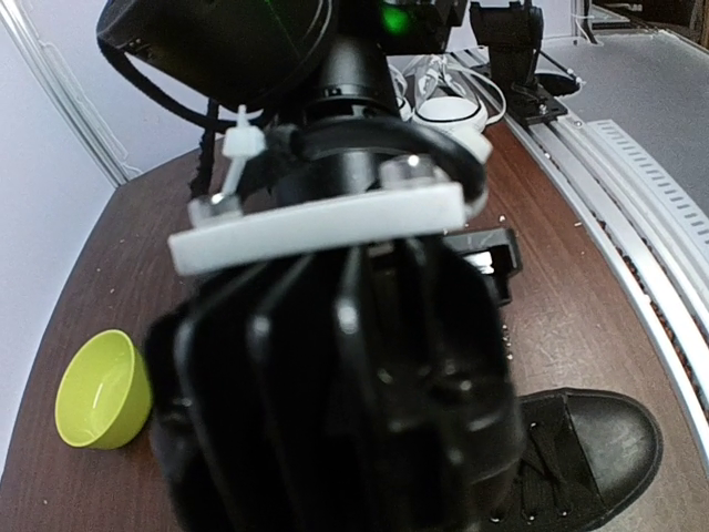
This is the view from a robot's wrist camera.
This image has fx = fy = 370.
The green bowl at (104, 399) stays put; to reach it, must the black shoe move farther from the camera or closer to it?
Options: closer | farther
farther

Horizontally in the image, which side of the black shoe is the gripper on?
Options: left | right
left

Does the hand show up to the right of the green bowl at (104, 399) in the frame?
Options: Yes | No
Yes

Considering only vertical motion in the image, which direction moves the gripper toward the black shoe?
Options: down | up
down

